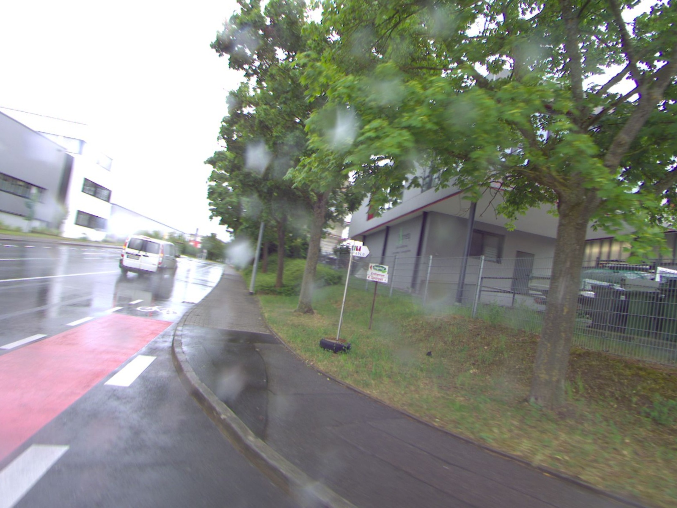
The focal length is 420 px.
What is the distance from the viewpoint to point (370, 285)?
62.9 feet

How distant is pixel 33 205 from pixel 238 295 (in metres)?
25.5

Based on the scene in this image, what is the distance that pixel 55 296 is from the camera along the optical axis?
31.1 feet

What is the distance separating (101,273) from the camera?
17.6 meters

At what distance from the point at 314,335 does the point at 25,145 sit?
130 ft

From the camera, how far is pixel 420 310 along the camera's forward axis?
11.5 meters

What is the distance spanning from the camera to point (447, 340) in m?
8.90

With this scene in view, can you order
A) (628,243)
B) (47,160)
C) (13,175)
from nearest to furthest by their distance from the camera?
1. (628,243)
2. (13,175)
3. (47,160)

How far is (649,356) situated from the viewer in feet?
21.5

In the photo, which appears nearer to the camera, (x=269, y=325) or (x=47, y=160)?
(x=269, y=325)

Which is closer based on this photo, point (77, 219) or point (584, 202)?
point (584, 202)

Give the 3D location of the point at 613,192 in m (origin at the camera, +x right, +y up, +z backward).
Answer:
(2.62, 0.56, -4.06)

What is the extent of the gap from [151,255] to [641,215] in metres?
17.9

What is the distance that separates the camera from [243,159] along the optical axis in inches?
508

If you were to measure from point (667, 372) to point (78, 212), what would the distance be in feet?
180

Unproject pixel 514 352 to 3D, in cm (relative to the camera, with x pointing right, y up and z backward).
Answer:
(318, -171, -760)

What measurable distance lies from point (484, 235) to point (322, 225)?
9.69m

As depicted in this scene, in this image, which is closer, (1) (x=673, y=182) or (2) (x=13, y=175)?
(1) (x=673, y=182)

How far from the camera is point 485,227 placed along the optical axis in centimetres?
1864

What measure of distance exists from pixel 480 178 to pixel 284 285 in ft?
54.6

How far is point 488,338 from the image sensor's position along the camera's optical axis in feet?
27.4

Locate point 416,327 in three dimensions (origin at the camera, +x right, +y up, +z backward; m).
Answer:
(1.90, -1.73, -10.15)

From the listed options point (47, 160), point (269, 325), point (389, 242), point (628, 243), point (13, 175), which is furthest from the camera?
point (47, 160)
